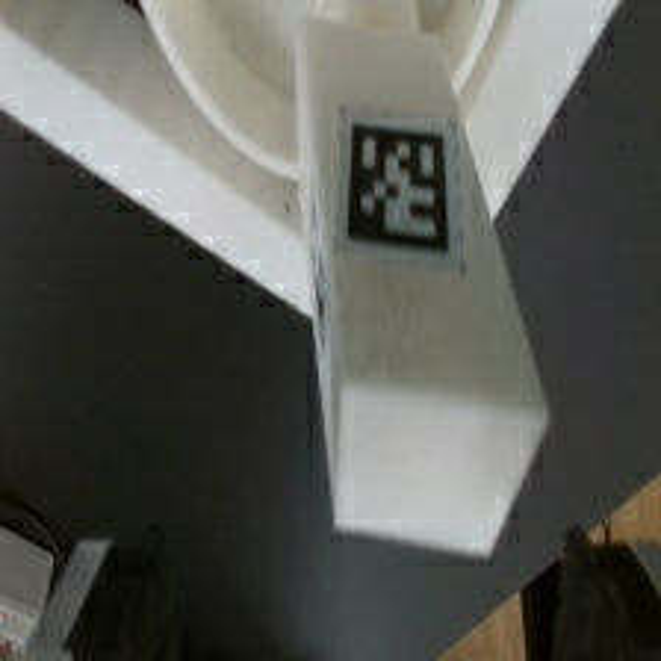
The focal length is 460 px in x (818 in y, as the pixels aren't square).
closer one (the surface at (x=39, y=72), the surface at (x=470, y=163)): The surface at (x=470, y=163)
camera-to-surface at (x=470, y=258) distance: 3.8 inches
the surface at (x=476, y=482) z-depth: 3.6 inches
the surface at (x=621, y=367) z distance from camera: 8.6 inches
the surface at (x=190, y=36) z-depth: 5.7 inches
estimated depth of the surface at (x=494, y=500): 3.7 inches
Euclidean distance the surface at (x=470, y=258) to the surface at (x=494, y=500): 1.1 inches
